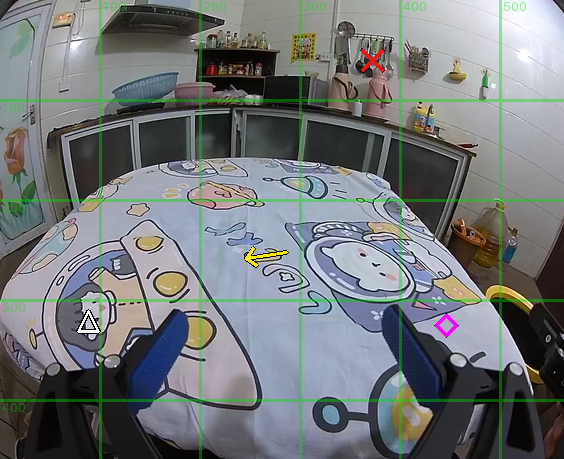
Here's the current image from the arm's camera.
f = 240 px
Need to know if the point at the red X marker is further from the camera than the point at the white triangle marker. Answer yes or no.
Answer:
yes
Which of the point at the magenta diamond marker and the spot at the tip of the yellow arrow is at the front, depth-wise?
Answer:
The point at the magenta diamond marker is in front.
